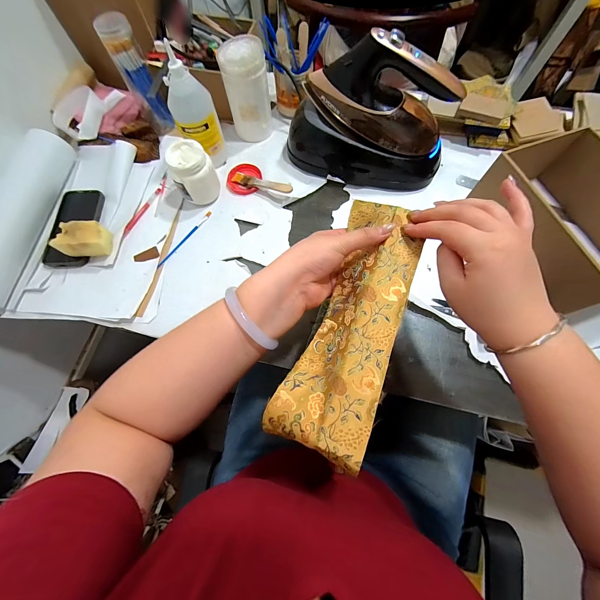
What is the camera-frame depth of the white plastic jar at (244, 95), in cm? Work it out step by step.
Edges: (235, 36), (261, 141)
True size across the view ≈ 21.6 cm
Size in pixels = √((261 − 235)² + (141 − 36)²) = 108 px
Focal length ≈ 270 px
Distance from the camera = focal length × true size ÷ size in pixels = 270 × 21.6 ÷ 108 = 54.0 cm
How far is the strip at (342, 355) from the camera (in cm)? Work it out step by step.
Edges: (392, 205), (310, 449)
True size across the view ≈ 27.7 cm
Size in pixels = √((392 − 310)² + (449 − 205)²) = 257 px
Distance from the camera = focal length × true size ÷ size in pixels = 270 × 27.7 ÷ 257 = 29.1 cm
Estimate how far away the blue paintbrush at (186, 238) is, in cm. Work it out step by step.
Edges: (211, 212), (157, 268)
True size across the view ≈ 14.7 cm
Size in pixels = √((211 − 157)² + (268 − 212)²) = 78 px
Distance from the camera = focal length × true size ÷ size in pixels = 270 × 14.7 ÷ 78 = 50.9 cm
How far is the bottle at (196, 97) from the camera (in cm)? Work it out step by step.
Edges: (164, 38), (215, 167)
True size across the view ≈ 25.5 cm
Size in pixels = √((215 − 164)² + (167 − 38)²) = 139 px
Distance from the camera = focal length × true size ÷ size in pixels = 270 × 25.5 ÷ 139 = 49.5 cm
